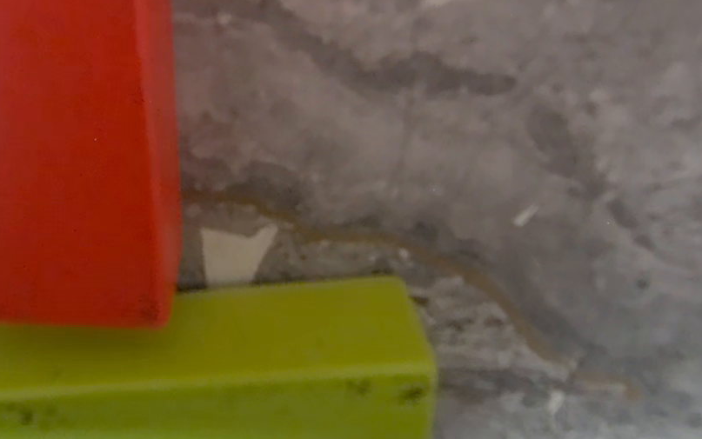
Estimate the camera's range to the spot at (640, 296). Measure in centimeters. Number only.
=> 9.3
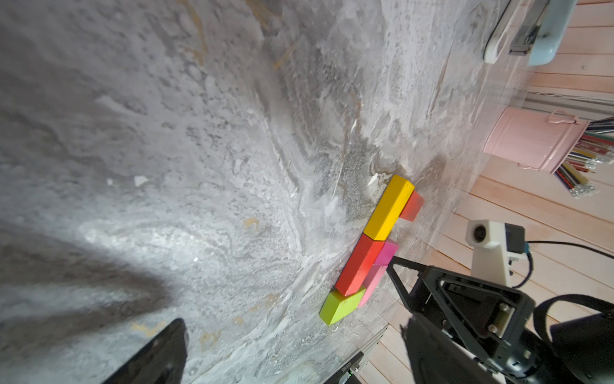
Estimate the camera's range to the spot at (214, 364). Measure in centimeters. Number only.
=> 13.8
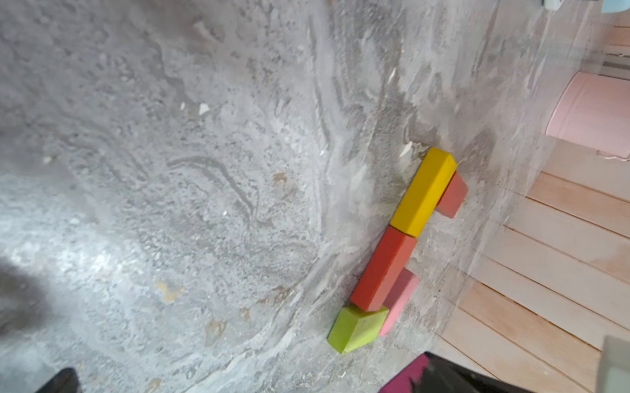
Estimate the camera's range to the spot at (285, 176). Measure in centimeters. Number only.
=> 14.9
